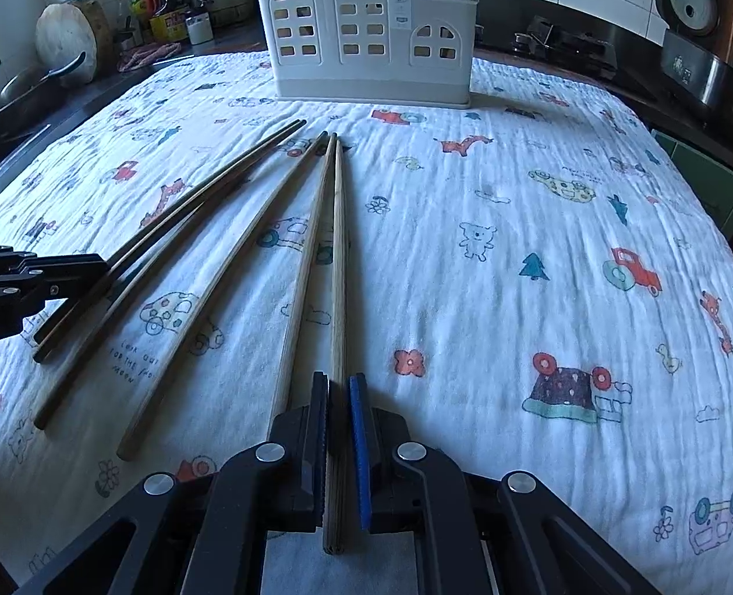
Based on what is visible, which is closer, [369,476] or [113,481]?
[369,476]

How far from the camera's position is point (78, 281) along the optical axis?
0.144 metres

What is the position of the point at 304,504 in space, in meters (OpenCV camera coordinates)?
(-0.012, 0.043, 0.065)

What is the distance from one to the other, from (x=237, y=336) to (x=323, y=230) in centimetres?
7.2

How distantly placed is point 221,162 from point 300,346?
6.69 inches

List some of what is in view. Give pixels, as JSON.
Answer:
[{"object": "round wooden board", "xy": [70, 36]}]

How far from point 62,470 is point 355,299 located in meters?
0.155

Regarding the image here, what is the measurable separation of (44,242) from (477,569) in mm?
316

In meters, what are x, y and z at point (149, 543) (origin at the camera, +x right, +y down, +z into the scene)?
(-0.037, 0.045, 0.044)

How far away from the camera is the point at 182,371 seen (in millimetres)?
132

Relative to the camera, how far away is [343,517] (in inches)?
3.97

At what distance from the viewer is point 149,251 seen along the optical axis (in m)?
0.178

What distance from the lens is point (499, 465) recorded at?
0.361ft

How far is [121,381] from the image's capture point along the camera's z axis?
128 millimetres

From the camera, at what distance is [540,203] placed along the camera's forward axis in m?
0.198

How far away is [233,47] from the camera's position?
0.543 m

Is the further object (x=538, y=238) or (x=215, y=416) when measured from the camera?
(x=538, y=238)

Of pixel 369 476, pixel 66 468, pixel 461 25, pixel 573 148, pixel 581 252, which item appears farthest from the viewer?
pixel 573 148
